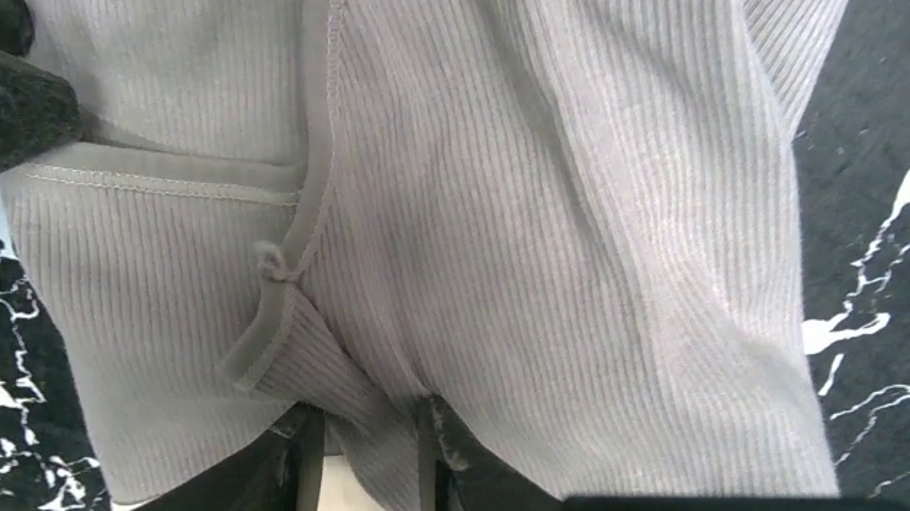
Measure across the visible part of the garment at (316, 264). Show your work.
True size ≈ 15.9 cm
Edges: (25, 264), (800, 264)
Size in pixels = 800 − 25 = 775 px
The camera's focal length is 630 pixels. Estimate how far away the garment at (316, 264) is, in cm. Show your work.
Distance = focal length × true size ÷ size in pixels = 630 × 15.9 ÷ 775 = 12.9 cm
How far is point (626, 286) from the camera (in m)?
0.116
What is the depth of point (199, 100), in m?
0.123
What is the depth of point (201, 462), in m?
0.156
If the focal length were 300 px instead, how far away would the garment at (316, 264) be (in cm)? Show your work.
Distance = focal length × true size ÷ size in pixels = 300 × 15.9 ÷ 775 = 6.2 cm
